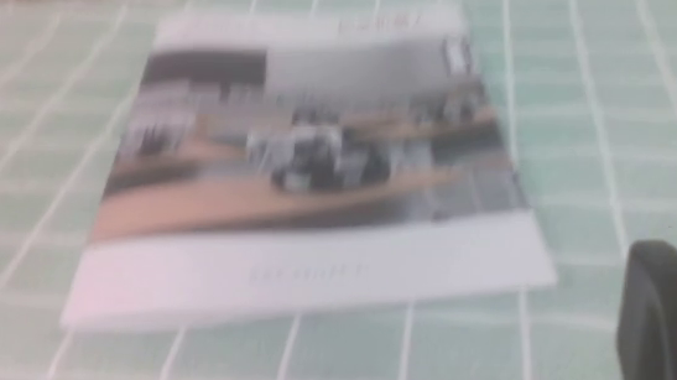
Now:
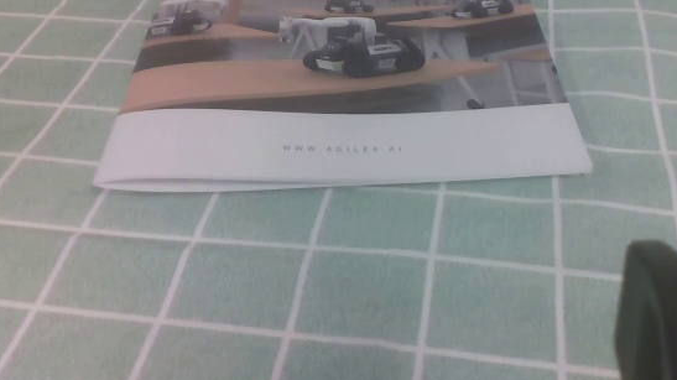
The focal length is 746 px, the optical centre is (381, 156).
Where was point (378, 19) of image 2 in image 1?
[343, 130]
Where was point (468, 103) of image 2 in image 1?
[433, 215]
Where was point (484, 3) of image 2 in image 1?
[446, 109]
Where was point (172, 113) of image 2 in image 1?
[139, 243]
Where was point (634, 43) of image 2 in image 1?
[593, 145]
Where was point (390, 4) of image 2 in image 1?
[355, 114]
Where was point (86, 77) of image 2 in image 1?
[53, 207]
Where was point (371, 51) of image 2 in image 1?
[338, 164]
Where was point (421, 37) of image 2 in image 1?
[386, 148]
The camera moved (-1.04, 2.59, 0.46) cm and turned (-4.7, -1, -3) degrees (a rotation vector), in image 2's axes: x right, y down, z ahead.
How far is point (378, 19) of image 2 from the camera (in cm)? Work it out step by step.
Match in image 1: (343, 130)
Lens distortion: small
With the camera's turn undone = (343, 130) rotated by (4.7, 1, 3) degrees = (359, 67)
Parallax in y = 67 − 19 = 48 px
Pixels from centre = 67 − 156 = -89 px
Depth = (focal length × move down − pixels from centre × move ahead) / parallax = (746 × 2.59 − (-89) × 0.46) / 48 = (1932.14 − (-40.94)) / 48 = 1973.08 / 48 = 41.1 cm
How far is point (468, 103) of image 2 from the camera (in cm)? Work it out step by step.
Match in image 1: (433, 215)
Lens distortion: small
With the camera's turn undone = (433, 215) rotated by (4.7, 1, 3) degrees = (444, 157)
Parallax in y = 157 − 103 = 54 px
Pixels from centre = 157 − 156 = 1 px
Depth = (focal length × move down − pixels from centre × move ahead) / parallax = (746 × 2.59 − 1 × 0.46) / 54 = (1932.14 − 0.46) / 54 = 1931.68 / 54 = 35.8 cm
